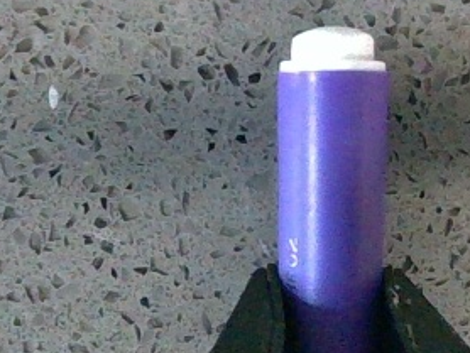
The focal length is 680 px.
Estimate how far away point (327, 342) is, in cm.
8.9
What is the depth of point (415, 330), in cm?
8.4
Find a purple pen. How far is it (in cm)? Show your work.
Pixel: (332, 83)
Edge pixels: (285, 287), (378, 288)
Span in the image = sqrt((378 - 285)^2 + (288 - 287)^2) = 93 px
True span: about 1.2 cm
Depth = focal length * true span / span in the image = 680 * 1.2 / 93 = 8.8 cm
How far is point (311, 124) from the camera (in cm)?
8.9
